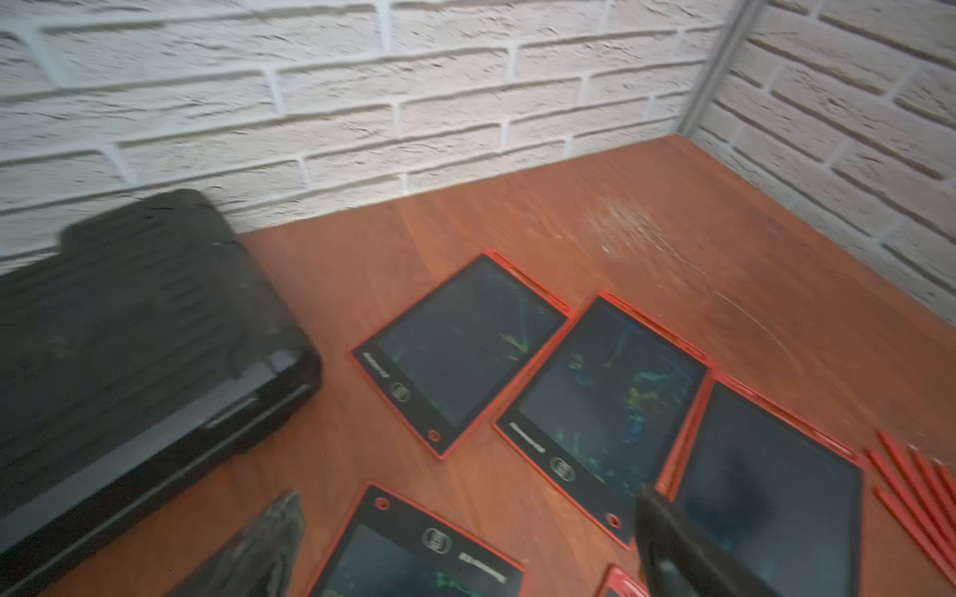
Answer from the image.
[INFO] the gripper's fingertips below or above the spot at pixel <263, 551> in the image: above
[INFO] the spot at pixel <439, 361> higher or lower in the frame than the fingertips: higher
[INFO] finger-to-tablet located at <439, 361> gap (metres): 0.254
